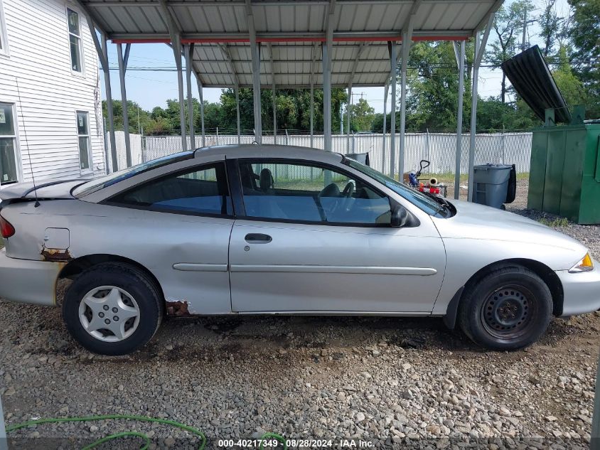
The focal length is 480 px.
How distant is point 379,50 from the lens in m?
12.9

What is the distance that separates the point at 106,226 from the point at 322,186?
1.73m

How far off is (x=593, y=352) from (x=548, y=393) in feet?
3.03

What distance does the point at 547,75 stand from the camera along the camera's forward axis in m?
10.1

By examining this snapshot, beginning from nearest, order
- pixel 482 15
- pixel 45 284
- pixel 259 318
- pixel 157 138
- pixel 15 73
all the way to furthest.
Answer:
pixel 45 284 → pixel 259 318 → pixel 482 15 → pixel 15 73 → pixel 157 138

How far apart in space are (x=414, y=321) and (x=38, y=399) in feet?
10.2

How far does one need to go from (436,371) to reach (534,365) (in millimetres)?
786

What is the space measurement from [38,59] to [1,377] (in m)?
12.5

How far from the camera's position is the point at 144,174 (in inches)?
153

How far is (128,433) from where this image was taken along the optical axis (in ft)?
9.32

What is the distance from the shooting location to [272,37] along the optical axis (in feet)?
31.1

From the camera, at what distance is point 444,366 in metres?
3.66

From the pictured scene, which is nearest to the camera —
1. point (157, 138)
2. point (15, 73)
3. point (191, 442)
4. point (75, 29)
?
point (191, 442)

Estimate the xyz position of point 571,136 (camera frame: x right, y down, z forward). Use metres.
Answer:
(5.21, -1.71, 9.22)

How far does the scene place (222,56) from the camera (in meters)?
13.3

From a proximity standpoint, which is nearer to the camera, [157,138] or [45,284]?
[45,284]

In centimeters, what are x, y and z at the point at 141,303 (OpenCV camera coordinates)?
(-121, 60, 366)

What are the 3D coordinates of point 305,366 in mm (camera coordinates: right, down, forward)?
(41, 1080, 3662)

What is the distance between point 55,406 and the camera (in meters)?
3.15

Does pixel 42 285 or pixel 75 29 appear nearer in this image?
pixel 42 285

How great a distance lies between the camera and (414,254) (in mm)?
3694

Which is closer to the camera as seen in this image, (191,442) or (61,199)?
(191,442)

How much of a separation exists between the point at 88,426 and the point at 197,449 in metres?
0.75
